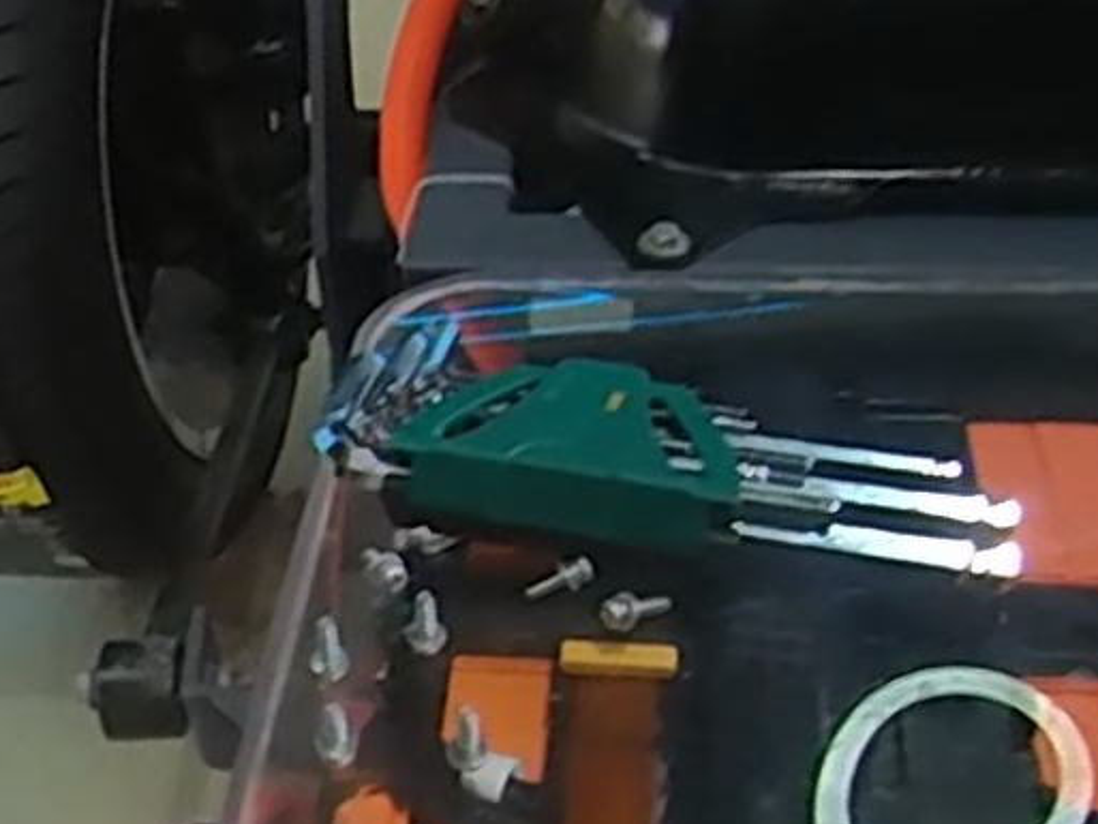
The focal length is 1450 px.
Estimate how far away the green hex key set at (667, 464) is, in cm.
34.9
